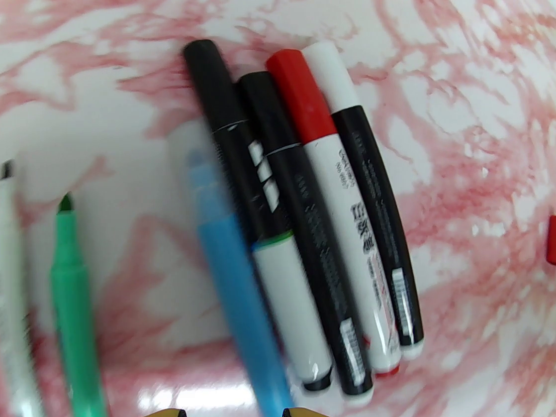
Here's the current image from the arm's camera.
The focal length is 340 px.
**If the image is revealed gradually from the bottom up, which of the green pen at <73, 319> or the capped group appears last?**
the capped group

**Pushing a blind up over this picture from the bottom, which disappears first: the green pen at <73, 319> or the black cap at <208, 84>?**
the green pen

**To pass between the green pen at <73, 319> and the blue pen at <237, 278> without going around either, which side of the blue pen at <237, 278> should the fingers skim past, left or right?**
left

**Would a right-to-left scan of this photo reach the red cap at <300, 94> before the black cap at <208, 84>?**
yes

**If the black cap at <208, 84> is dragged toward the white cap at <332, 74>, which side of the black cap at <208, 84> leads, left or right?**
right

**With the least rotation, the arm should get the green pen at <73, 319> off the edge of the image. Should the camera yaw right or left?**
right

